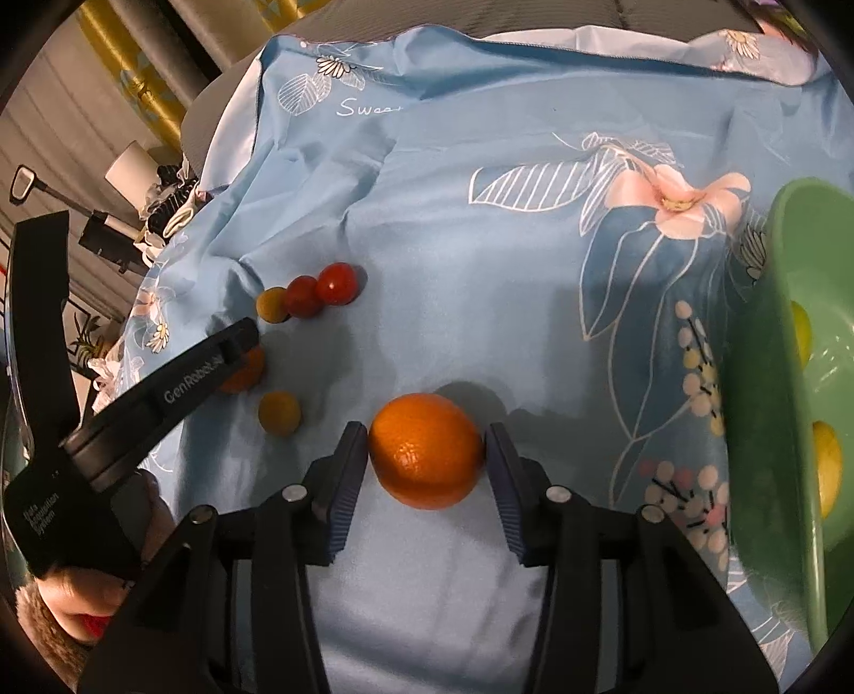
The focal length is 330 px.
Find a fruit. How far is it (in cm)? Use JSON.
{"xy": [336, 283], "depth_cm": 19.2}
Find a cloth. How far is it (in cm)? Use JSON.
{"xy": [550, 220], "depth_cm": 16.5}
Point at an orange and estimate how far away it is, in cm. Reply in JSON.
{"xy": [425, 447], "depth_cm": 10.5}
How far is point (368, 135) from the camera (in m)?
0.28
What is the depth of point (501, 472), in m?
0.09
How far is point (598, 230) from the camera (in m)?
0.15
